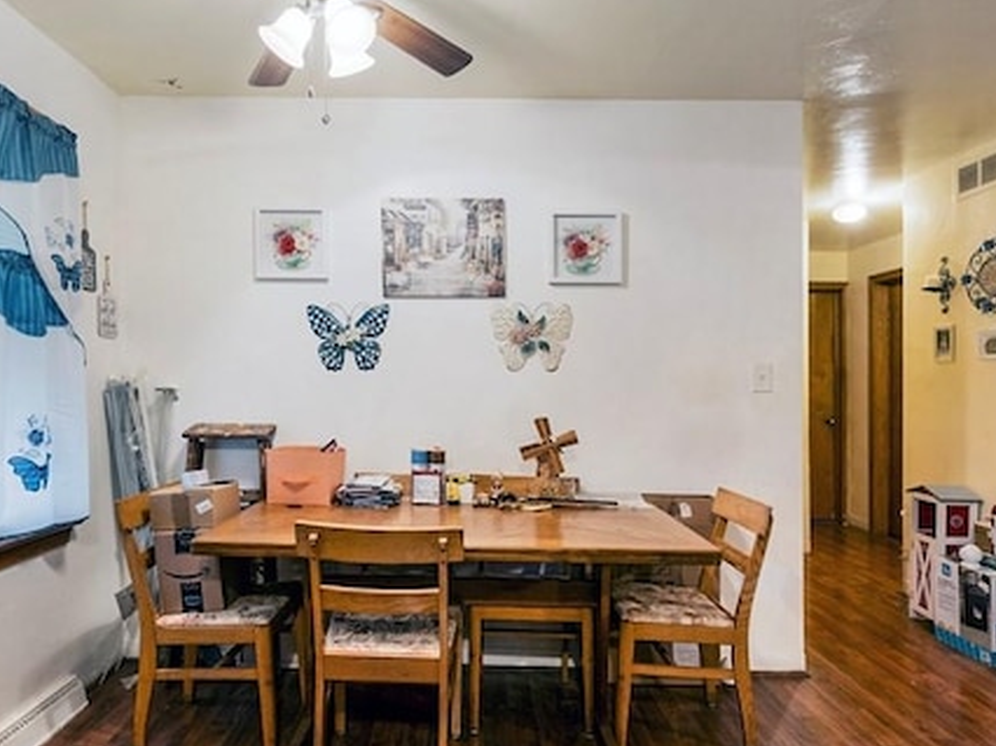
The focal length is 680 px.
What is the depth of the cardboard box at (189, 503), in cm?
248.2
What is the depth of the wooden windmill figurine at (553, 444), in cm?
286.1
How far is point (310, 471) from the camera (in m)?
2.730
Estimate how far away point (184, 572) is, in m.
2.459
